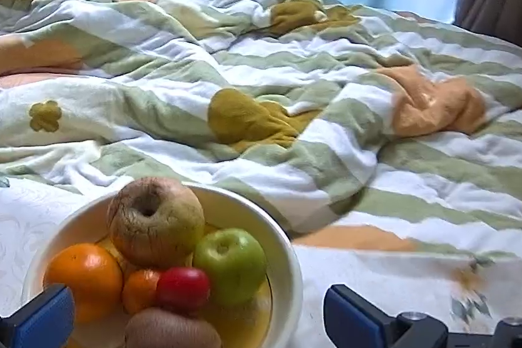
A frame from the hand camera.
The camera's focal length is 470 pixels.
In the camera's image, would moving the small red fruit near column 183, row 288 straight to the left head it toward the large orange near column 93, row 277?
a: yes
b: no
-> a
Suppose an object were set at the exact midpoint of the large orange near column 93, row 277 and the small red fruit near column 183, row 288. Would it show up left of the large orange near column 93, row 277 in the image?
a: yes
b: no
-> b
